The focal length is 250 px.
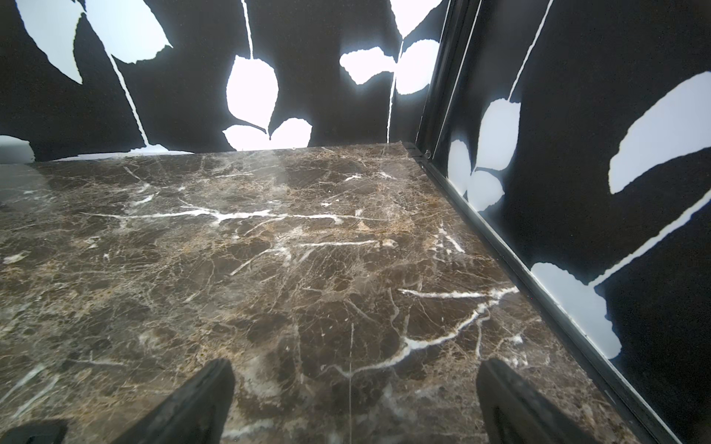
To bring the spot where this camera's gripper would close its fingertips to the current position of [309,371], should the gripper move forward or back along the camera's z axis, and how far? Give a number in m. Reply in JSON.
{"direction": "forward", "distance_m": 0.083}

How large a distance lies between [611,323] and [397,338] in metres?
0.22

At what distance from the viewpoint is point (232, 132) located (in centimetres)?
39.7

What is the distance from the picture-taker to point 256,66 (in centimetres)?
34.8

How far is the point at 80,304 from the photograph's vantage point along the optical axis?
0.20 meters

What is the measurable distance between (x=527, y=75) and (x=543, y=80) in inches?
0.92

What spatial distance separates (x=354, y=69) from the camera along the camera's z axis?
377 millimetres

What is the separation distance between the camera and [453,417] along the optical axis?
166 mm

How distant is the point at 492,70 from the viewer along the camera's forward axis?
35.1 centimetres

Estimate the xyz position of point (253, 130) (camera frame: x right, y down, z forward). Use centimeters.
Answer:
(-15.9, -14.7, 40.1)

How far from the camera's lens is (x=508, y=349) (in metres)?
0.20

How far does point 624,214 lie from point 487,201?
0.517 feet

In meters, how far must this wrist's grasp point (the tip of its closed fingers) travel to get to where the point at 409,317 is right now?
0.13

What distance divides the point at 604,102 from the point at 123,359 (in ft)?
1.48

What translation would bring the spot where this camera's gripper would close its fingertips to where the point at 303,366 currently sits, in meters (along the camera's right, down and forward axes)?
(-0.036, 0.043, 0.085)

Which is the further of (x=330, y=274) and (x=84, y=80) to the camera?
(x=84, y=80)

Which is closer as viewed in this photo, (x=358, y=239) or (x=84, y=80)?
(x=358, y=239)

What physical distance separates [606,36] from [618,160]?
0.11 meters

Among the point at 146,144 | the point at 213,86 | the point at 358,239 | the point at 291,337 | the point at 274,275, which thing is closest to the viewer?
the point at 291,337

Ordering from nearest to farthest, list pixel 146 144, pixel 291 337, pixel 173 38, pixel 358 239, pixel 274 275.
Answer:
1. pixel 291 337
2. pixel 274 275
3. pixel 358 239
4. pixel 173 38
5. pixel 146 144

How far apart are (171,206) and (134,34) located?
0.20 metres

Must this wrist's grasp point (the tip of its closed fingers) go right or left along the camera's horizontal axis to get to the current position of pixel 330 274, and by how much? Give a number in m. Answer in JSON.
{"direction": "left", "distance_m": 0.021}

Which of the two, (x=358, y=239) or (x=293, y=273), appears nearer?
(x=293, y=273)

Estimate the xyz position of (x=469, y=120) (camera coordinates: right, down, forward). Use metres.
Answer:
(0.188, -0.161, 0.400)

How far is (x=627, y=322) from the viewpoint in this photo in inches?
9.15

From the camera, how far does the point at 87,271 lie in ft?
0.72

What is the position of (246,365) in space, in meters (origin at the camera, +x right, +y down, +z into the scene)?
(-0.076, 0.091, 0.178)
